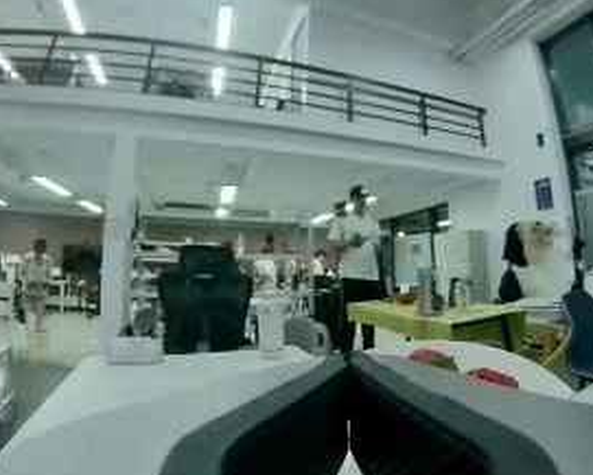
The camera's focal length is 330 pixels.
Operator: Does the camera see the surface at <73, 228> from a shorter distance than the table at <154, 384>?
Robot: no
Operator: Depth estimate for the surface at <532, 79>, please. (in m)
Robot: 4.154 metres
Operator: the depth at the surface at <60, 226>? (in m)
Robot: 6.726 metres
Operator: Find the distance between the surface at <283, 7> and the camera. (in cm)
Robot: 508.9 centimetres
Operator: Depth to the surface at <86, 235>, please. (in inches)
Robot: 272.6 inches
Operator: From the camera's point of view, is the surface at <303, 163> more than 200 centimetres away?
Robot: yes
